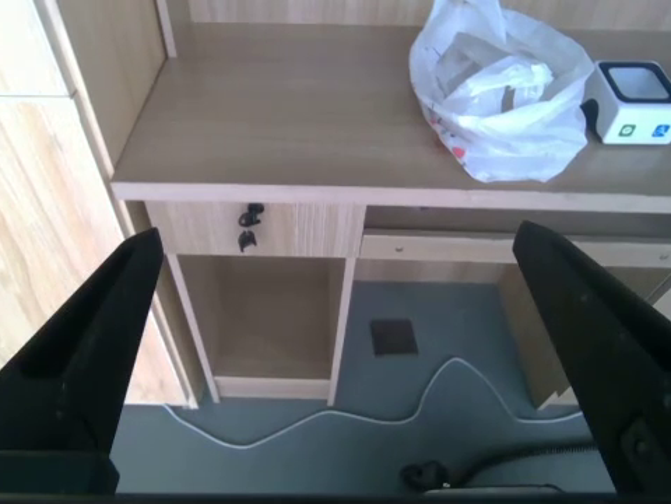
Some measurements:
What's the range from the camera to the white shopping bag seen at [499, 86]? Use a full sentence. As far as I can tell, the white shopping bag seen at [499, 86] is 0.503 m from the camera.
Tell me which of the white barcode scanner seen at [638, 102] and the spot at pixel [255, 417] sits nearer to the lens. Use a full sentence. Measured from the camera, the closer of the white barcode scanner seen at [638, 102] and the spot at pixel [255, 417] is the white barcode scanner seen at [638, 102].
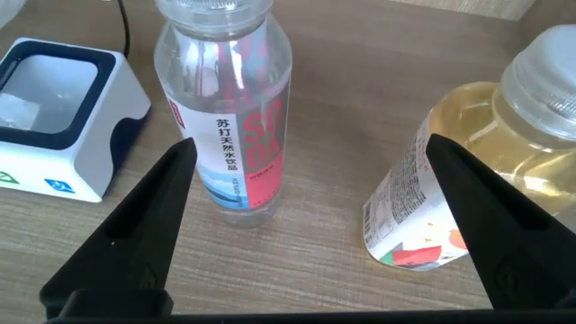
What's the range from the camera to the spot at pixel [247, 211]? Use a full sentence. As far as I can tell, the spot at pixel [247, 211] is 0.215 m from the camera.
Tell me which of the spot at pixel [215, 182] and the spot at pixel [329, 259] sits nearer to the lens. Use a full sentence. Measured from the camera, the closer of the spot at pixel [215, 182] and the spot at pixel [329, 259] is the spot at pixel [215, 182].
